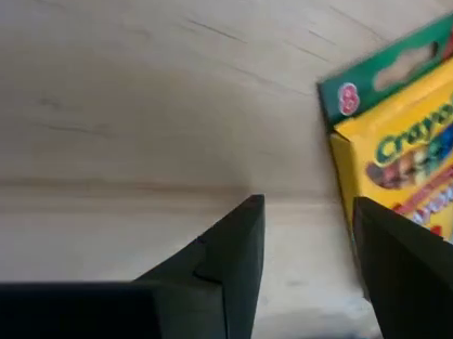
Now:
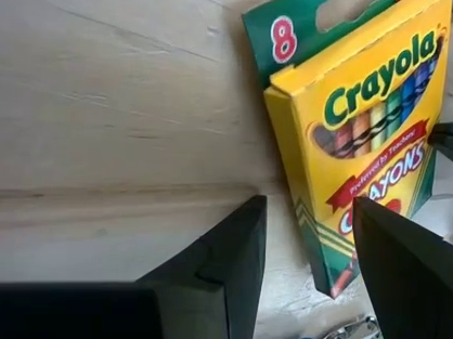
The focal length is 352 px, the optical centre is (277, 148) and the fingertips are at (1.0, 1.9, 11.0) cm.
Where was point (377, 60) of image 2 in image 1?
[421, 113]
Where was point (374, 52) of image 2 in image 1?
[418, 107]
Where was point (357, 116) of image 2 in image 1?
[403, 156]
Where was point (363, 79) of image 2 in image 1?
[409, 128]
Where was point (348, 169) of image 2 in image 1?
[394, 198]
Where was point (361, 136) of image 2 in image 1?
[406, 172]
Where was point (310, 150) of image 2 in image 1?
[363, 181]
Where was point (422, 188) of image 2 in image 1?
out of view
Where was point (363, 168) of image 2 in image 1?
[408, 197]
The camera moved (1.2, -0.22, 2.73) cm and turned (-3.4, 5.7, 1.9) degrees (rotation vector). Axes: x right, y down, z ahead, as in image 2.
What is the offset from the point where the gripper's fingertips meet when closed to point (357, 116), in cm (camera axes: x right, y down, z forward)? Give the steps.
In image 1: (403, 156)
Lens distortion: too large to triangulate
Depth ≈ 9.8 cm
Right of the camera = (x - centre x) · depth / focal length = (357 - 277) · 9.8 / 352 = 2.2 cm
Down from the camera = (y - centre y) · depth / focal length = (116 - 148) · 9.8 / 352 = -0.9 cm
Offset = (right, down, depth) - fingertips = (2.2, -0.9, 9.8) - (1.0, 1.9, 11.0) = (1.2, -2.8, -1.2) cm
Between the fingers? no
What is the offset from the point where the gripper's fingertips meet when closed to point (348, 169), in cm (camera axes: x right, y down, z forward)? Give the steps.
In image 1: (394, 198)
Lens distortion: too large to triangulate
Depth ≈ 10.6 cm
Right of the camera = (x - centre x) · depth / focal length = (348 - 277) · 10.6 / 352 = 2.1 cm
Down from the camera = (y - centre y) · depth / focal length = (169 - 148) · 10.6 / 352 = 0.6 cm
Offset = (right, down, depth) - fingertips = (2.1, 0.6, 10.6) - (1.0, 1.9, 11.0) = (1.1, -1.3, -0.4) cm
Between the fingers? maybe
